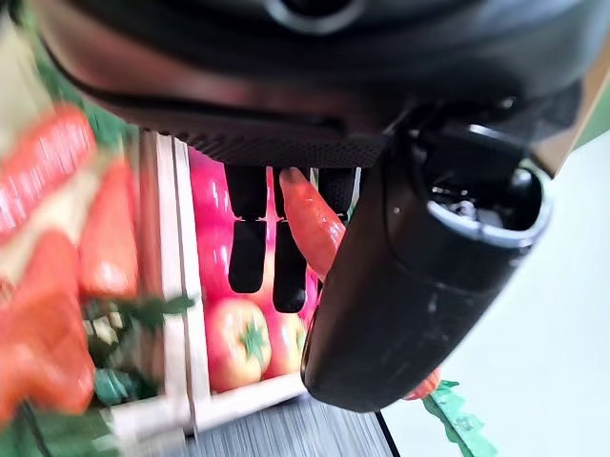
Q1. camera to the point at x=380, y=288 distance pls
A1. The point at x=380, y=288 has a depth from the camera of 6.0 centimetres.

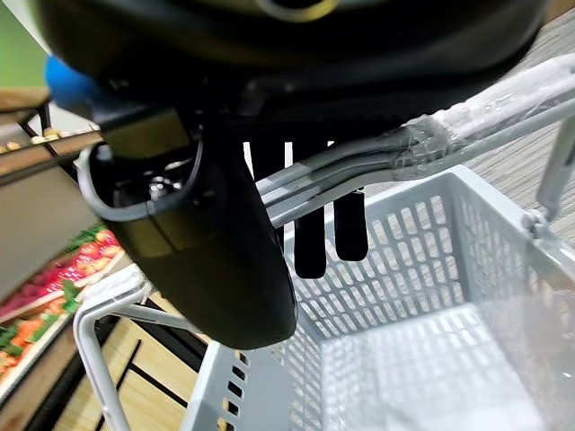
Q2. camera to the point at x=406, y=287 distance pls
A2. The point at x=406, y=287 has a depth from the camera of 33.8 centimetres.

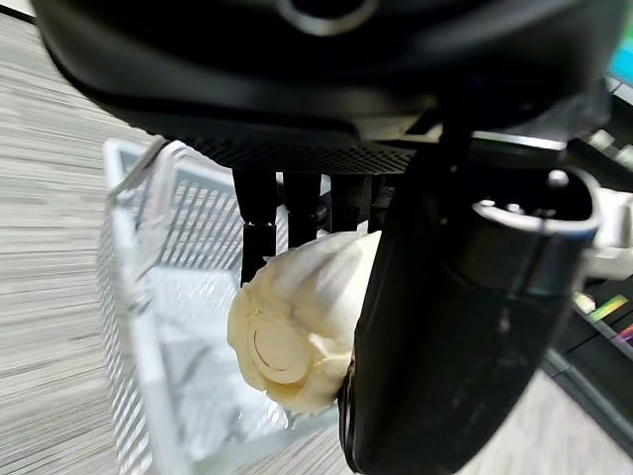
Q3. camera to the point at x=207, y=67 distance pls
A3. The point at x=207, y=67 has a depth from the camera of 4.5 centimetres.

